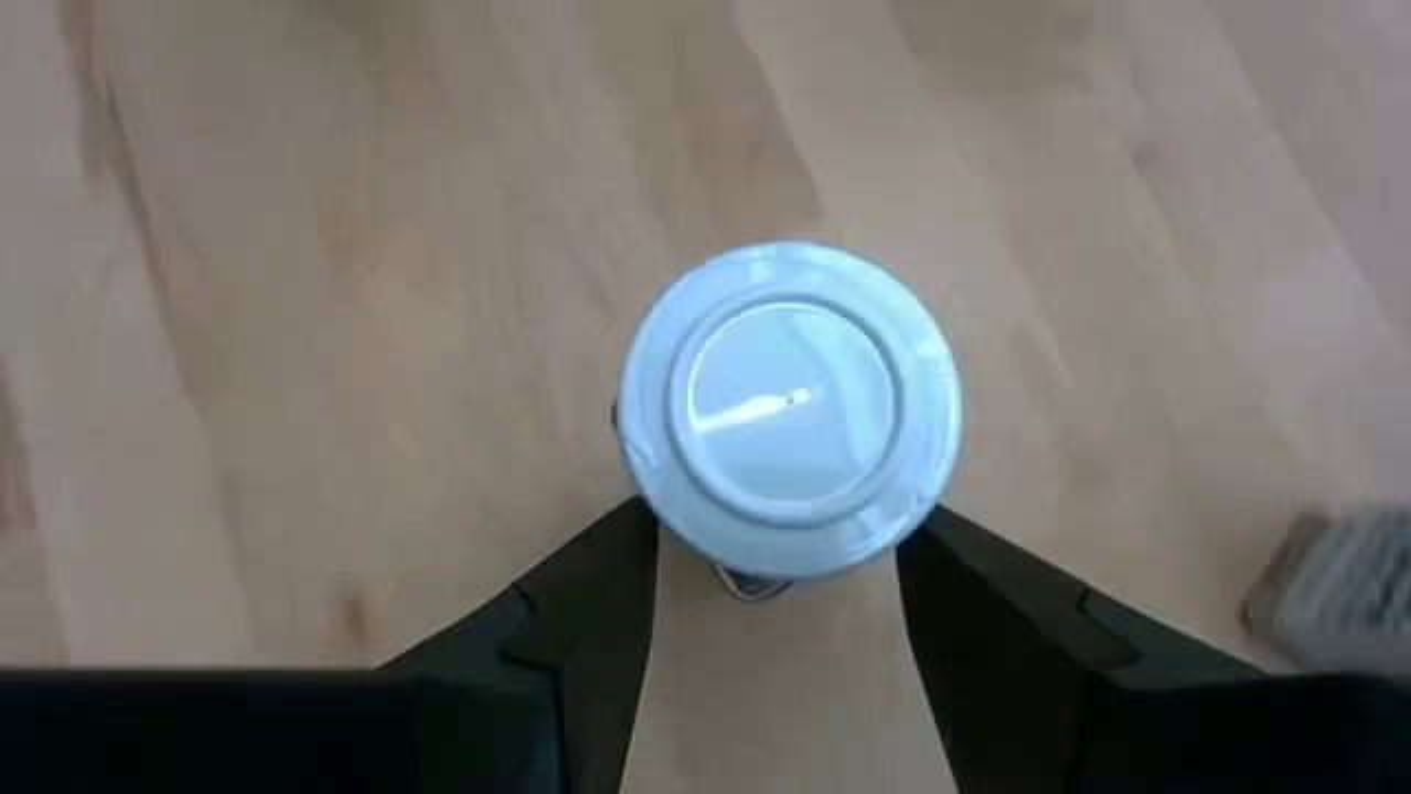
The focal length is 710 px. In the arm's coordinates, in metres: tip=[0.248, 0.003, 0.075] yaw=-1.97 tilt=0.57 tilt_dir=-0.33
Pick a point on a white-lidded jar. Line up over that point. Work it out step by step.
White-lidded jar: pixel (790, 395)
Going straight down, the gripper lands at: (777, 521)
Offset right in the image ~ 0.001 m
Offset up in the image ~ 0.016 m
Image right, in the arm's axes = (cos(yaw), sin(yaw)) = (cos(-1.97), sin(-1.97)) = (-0.389, -0.921)
Image up, in the arm's axes = (-sin(yaw), cos(yaw)) = (0.921, -0.389)
Move = offset right * image right + offset up * image up = 0.001 * (-0.389, -0.921) + 0.016 * (0.921, -0.389) = (0.014, -0.007) m
Goal = tip + move = (0.248, 0.003) + (0.014, -0.007) = (0.262, -0.004) m
Distance to move = sqrt(0.014**2 + (-0.007)**2) = 0.016 m
Lined up to begin with (within 0.02 m)? 0.016 < 0.02, so yes
